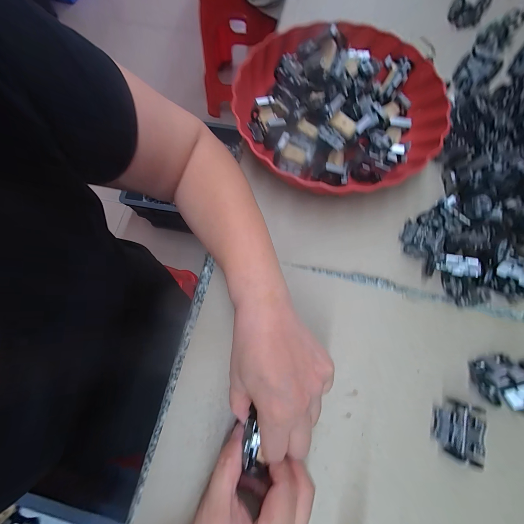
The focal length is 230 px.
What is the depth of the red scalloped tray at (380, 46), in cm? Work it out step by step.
Opposite edges: (231, 108), (451, 108)
Real span: about 27.5 cm
Apparent span = 451 - 231 = 220 px
Distance = focal length * real span / apparent span = 230 * 27.5 / 220 = 28.8 cm
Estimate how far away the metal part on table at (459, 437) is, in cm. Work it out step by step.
Opposite edges: (459, 400), (459, 461)
Real span: about 5.7 cm
Apparent span = 461 - 400 = 61 px
Distance = focal length * real span / apparent span = 230 * 5.7 / 61 = 21.5 cm
